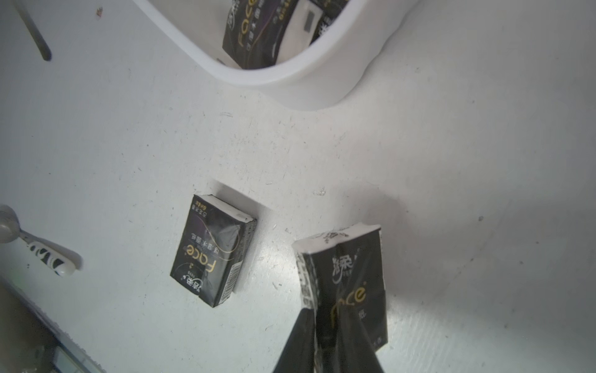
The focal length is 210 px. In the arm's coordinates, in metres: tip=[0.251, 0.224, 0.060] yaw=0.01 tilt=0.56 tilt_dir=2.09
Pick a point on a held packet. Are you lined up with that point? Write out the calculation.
Held packet: pixel (351, 274)
Going straight down, the gripper lands at: (335, 274)
Offset right in the image ≈ 0.015 m
Offset up in the image ≈ 0.018 m
Image right, in the arm's axes = (cos(yaw), sin(yaw)) = (cos(0.01), sin(0.01)) = (1.000, 0.010)
Image up, in the arm's axes = (-sin(yaw), cos(yaw)) = (-0.010, 1.000)
Move = offset right × image right + offset up × image up = 0.015 × (1.000, 0.010) + 0.018 × (-0.010, 1.000) = (0.015, 0.018) m
Goal = tip + move = (0.251, 0.224) + (0.015, 0.018) = (0.266, 0.242) m
Length of the move = √(0.015² + 0.018²) = 0.023 m
Lined up (within 0.02 m)? 0.023 ≥ 0.02, so no
